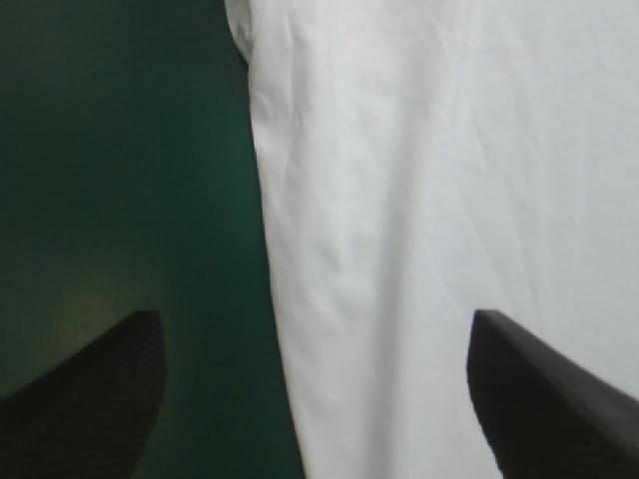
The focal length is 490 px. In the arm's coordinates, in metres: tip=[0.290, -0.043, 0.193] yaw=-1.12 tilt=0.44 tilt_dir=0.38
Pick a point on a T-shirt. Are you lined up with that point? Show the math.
T-shirt: pixel (449, 200)
Where the gripper would land: (312, 300)
Error right in the picture ≈ 0.069 m
Error up in the picture ≈ 0.047 m
Picture right, in the arm's axes = (cos(yaw), sin(yaw)) = (cos(-1.12), sin(-1.12)) = (0.436, -0.900)
Picture up, in the arm's axes = (-sin(yaw), cos(yaw)) = (0.900, 0.436)
Move = error right × picture right + error up × picture up = 0.069 × (0.436, -0.900) + 0.047 × (0.900, 0.436) = (0.072, -0.042) m
Target = tip + move = (0.290, -0.043) + (0.072, -0.042) = (0.362, -0.085) m
Distance to move = √(0.072² + (-0.042)²) = 0.083 m
Lined up (within 0.02 m)? 0.083 ≥ 0.02, so no
